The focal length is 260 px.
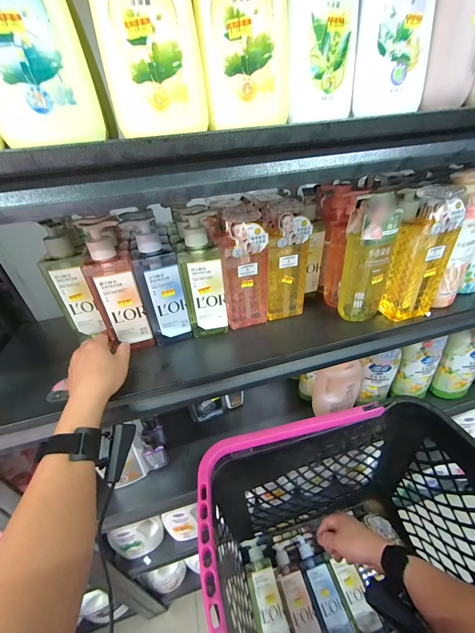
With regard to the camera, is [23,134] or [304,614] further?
[304,614]

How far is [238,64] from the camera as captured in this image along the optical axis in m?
0.247

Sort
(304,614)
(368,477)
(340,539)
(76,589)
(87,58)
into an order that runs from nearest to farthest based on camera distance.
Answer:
(87,58) < (76,589) < (340,539) < (304,614) < (368,477)

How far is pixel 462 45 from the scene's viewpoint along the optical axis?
299 millimetres

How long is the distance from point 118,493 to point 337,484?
58.5 cm

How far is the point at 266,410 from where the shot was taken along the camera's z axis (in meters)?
0.729

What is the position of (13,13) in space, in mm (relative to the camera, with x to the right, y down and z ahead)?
(-169, -229, 195)

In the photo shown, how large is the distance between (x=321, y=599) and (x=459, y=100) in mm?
1017

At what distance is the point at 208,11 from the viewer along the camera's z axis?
0.229 m

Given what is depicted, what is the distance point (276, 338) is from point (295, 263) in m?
0.143

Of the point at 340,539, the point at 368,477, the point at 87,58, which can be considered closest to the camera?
the point at 87,58

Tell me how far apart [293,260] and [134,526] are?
796mm

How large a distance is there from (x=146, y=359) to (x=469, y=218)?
1.896 ft

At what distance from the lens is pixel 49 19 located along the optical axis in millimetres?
203

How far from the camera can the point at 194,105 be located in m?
0.257

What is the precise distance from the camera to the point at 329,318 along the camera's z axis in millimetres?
522

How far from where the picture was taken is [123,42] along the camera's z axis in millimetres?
221

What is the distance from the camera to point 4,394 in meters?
0.511

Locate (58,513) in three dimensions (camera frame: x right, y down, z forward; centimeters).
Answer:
(-18.0, 19.8, 26.0)

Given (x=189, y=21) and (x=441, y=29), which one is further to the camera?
(x=441, y=29)

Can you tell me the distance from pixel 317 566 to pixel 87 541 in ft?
2.262

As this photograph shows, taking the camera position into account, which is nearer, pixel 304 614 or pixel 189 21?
pixel 189 21

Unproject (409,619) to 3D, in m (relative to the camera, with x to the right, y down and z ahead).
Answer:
(0.243, 0.427, 0.367)
